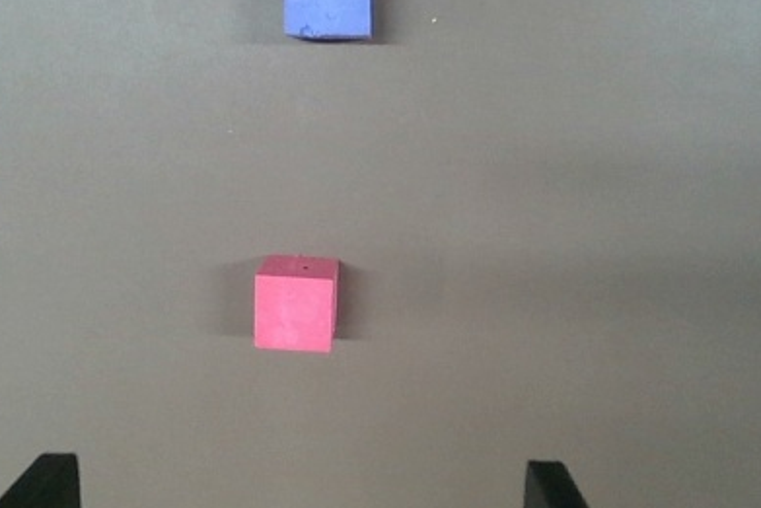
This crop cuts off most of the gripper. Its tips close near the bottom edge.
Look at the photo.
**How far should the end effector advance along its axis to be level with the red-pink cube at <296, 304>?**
~16.2 in

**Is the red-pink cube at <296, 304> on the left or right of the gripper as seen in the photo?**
left

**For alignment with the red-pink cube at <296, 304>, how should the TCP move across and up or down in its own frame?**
left by 1.2 in, down by 1.6 in

